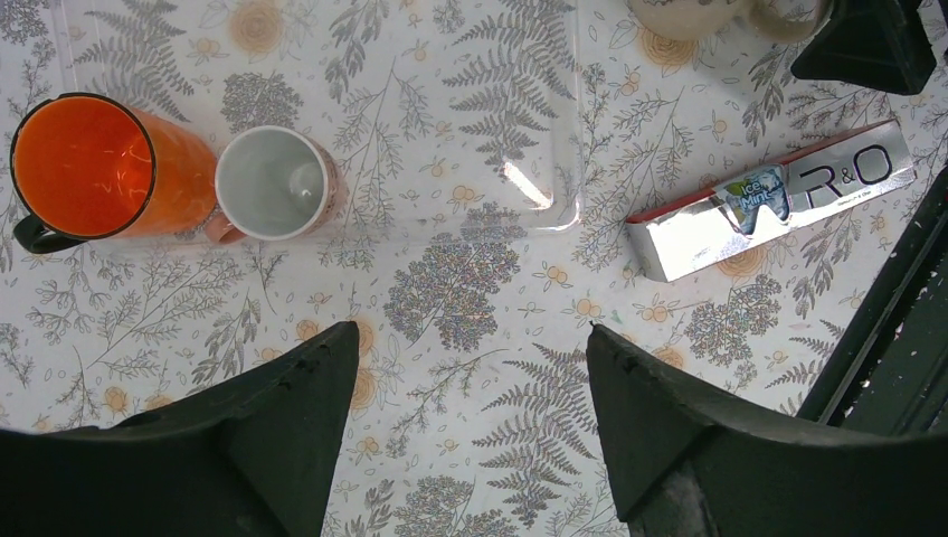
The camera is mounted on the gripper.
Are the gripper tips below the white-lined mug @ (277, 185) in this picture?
Yes.

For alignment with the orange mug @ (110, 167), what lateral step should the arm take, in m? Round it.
That's 0.27 m to the left.

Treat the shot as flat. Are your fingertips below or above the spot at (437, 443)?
The fingertips appear above the spot at (437, 443) in the shot.

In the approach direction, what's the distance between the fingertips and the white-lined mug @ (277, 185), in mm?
207 mm from the fingertips.

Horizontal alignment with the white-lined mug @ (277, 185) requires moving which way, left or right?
I'm going with left.

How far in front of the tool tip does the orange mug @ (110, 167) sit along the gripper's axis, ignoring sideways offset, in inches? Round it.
8 in more.

